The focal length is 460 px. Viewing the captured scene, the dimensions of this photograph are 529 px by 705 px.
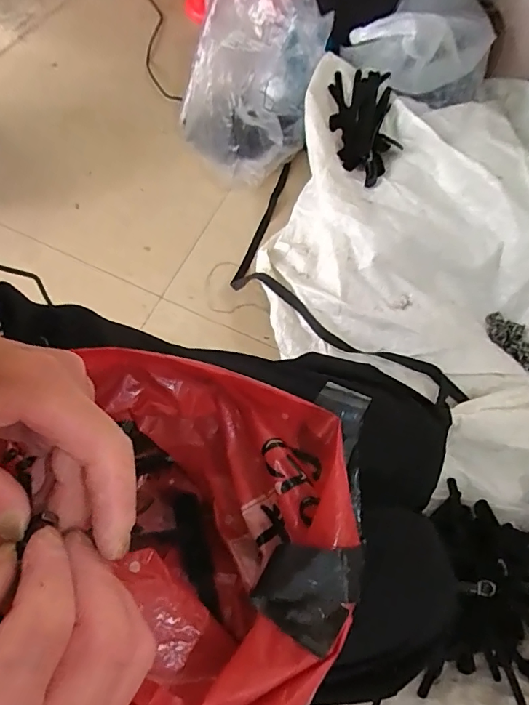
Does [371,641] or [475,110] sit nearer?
[371,641]

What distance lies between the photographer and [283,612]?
8.68 inches

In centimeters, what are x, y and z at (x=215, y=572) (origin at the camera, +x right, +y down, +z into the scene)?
(-3.1, 13.9, 27.6)

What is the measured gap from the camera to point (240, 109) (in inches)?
31.81

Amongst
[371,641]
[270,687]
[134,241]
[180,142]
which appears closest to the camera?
[270,687]

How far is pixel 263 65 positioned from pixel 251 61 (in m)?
0.02

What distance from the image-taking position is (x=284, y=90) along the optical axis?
853 mm

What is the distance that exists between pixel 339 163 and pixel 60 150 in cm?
58.8

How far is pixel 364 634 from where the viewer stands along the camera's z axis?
0.28 m

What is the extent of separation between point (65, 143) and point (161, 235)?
0.32 m

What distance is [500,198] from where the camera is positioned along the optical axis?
2.088ft

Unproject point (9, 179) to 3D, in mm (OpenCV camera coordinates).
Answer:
(-482, -318, 905)

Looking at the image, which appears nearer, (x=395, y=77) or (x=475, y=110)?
(x=475, y=110)

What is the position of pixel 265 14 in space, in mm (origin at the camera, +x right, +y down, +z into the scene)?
(0, -529, 803)

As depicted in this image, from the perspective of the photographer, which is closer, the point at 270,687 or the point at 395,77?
the point at 270,687

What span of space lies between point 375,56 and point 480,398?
0.62 meters

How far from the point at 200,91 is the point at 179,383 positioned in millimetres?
729

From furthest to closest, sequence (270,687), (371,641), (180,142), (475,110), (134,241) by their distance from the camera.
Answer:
(180,142) → (134,241) → (475,110) → (371,641) → (270,687)

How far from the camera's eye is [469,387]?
1.886 feet

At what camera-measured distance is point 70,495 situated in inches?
6.72

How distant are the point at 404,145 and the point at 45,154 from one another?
0.68 m

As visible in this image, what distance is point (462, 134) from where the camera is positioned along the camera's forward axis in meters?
0.72

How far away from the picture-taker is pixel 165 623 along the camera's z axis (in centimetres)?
24.3
